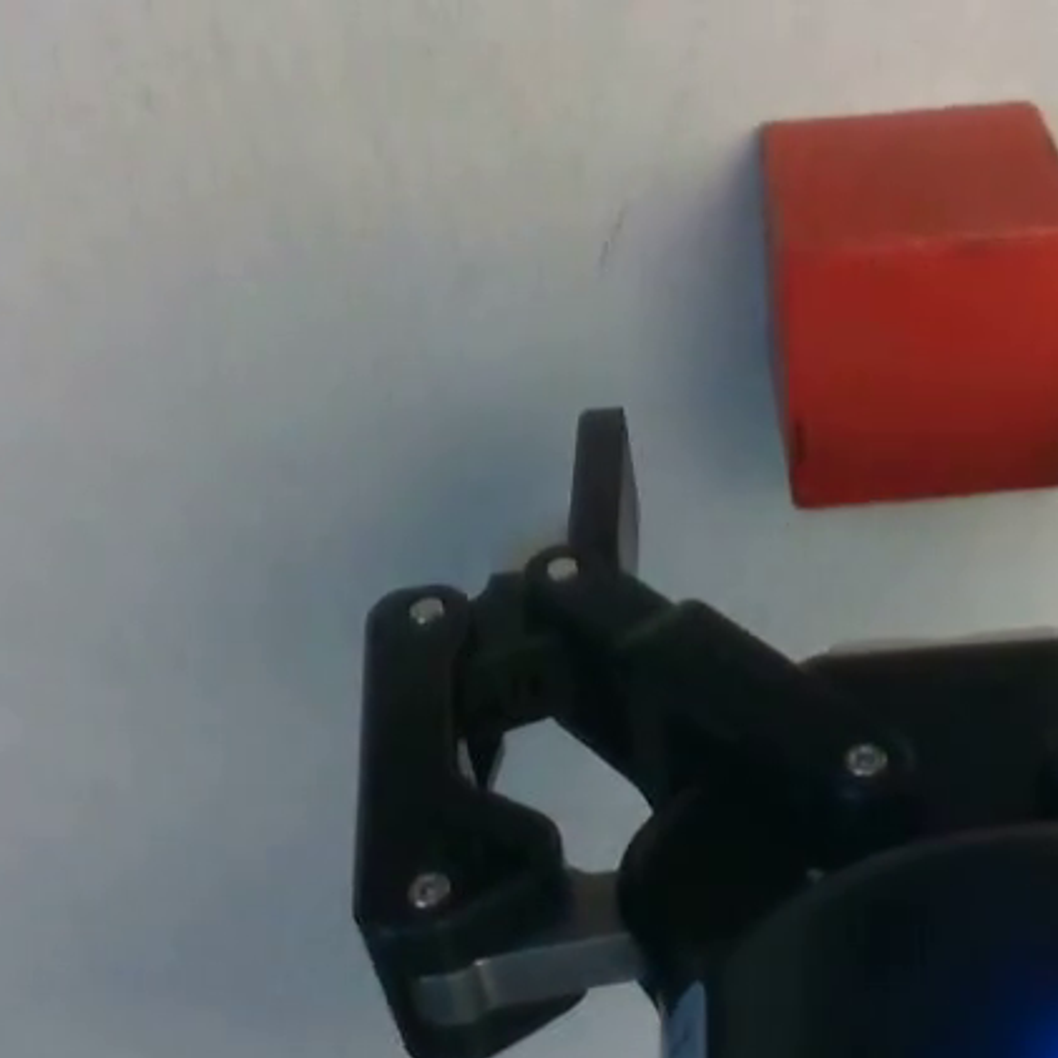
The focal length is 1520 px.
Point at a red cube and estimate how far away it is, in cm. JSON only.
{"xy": [928, 232], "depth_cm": 23.7}
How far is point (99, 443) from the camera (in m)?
0.310
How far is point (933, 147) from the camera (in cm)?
26.1
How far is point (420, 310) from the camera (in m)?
0.293
